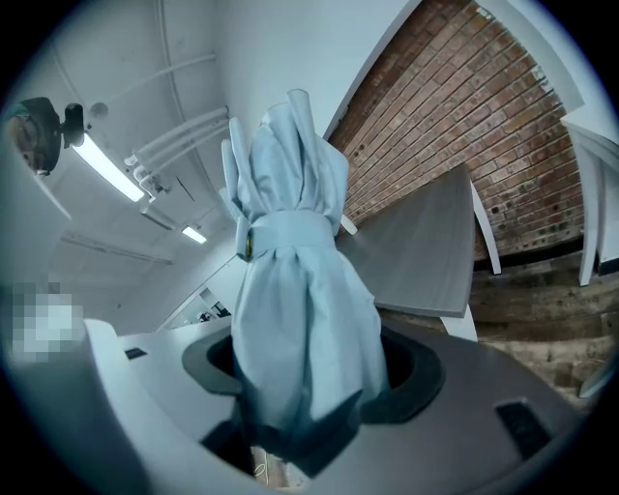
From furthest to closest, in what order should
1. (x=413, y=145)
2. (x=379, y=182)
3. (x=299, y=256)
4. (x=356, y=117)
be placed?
(x=379, y=182)
(x=356, y=117)
(x=413, y=145)
(x=299, y=256)

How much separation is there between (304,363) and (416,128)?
101.5cm

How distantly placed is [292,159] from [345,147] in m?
1.103

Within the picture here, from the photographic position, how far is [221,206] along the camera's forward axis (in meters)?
3.461

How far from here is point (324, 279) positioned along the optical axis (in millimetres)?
84

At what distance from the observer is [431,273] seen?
0.920 feet

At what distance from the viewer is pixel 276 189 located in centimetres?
10.0

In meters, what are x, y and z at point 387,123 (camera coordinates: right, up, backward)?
(0.446, 0.700, -0.640)

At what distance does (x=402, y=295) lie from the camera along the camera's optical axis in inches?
12.14

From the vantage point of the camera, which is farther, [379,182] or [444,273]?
[379,182]

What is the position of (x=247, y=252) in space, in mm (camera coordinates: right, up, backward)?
(-42, -6, -93)

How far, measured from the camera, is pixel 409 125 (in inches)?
22.21

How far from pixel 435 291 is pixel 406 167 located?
2.728 ft

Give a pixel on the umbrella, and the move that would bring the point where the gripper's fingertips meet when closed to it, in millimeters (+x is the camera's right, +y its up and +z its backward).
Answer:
[300,319], offset (1, 10, 29)

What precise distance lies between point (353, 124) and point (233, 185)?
1066 mm

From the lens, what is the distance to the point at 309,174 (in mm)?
102

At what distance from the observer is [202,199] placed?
2.671 meters

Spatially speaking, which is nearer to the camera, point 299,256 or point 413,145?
point 299,256
